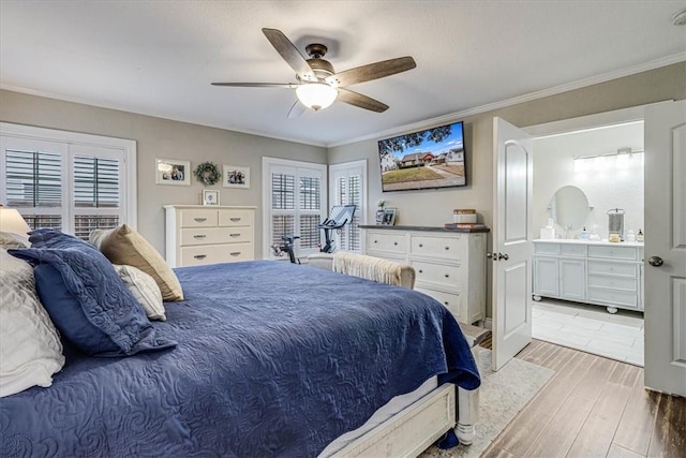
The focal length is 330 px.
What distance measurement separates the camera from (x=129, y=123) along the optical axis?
3723 millimetres

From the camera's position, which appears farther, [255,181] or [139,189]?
[255,181]

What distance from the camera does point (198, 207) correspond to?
380 centimetres

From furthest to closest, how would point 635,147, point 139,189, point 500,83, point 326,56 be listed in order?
point 635,147
point 139,189
point 500,83
point 326,56

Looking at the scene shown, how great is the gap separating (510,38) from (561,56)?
0.57 metres

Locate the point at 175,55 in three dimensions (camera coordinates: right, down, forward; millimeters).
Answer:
(-1246, -1290, 2467)

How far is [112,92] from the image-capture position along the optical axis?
3209 millimetres

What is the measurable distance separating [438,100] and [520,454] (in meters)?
3.06

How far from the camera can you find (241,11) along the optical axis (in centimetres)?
195

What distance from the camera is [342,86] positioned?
233cm

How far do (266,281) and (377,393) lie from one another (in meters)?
0.96

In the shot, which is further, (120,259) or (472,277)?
(472,277)

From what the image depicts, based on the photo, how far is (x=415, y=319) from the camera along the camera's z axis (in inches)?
61.3

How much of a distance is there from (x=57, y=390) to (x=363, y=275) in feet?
5.26

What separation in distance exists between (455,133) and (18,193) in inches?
177

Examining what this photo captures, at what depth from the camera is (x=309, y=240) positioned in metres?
5.43

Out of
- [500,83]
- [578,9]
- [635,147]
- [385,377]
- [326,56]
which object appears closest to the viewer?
[385,377]

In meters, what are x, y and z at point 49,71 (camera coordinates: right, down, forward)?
(-2.42, -1.30, 2.74)

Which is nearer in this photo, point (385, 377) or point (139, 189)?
point (385, 377)

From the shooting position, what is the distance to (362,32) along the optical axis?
2.18 metres

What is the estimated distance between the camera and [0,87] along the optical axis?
3.01 metres

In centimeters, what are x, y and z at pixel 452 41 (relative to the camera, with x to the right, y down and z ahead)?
(76, -129, 229)

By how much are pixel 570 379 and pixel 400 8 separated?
9.50 ft
